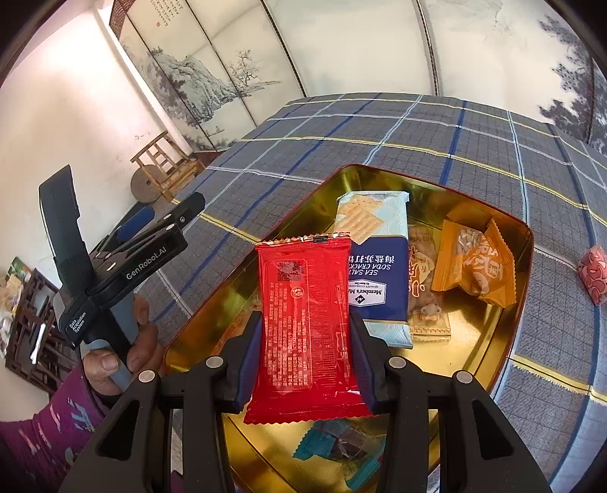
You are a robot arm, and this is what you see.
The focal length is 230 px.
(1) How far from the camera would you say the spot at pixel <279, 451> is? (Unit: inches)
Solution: It's 4.8 inches away.
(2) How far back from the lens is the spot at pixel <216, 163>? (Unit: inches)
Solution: That's 18.6 inches.
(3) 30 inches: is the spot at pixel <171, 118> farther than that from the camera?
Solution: Yes
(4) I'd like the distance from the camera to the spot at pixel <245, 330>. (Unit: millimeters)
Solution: About 99 millimeters from the camera.
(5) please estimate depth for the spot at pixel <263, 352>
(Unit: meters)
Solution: Estimated at 0.106 meters.
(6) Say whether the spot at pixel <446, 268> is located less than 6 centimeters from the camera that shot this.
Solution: No
